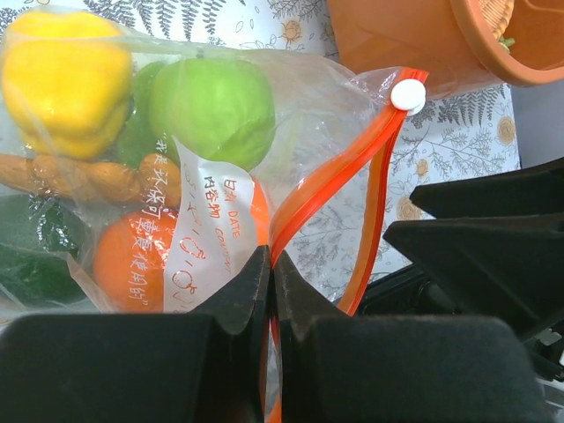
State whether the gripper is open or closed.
The gripper is open.

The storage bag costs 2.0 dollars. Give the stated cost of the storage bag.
2.0 dollars

How far does the spot at pixel (538, 249) lie from the point of view of this shot, in inches?
5.9 inches

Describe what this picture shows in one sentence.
A black gripper is over a clear zip bag with an orange edge that holds colourful produce-like items, on a leaf-patterned surface beside an orange-brown container.

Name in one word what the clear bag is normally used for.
Storage

What's the z-distance of the white slider at (408, 93) from the camera, in inches?
6.4 inches

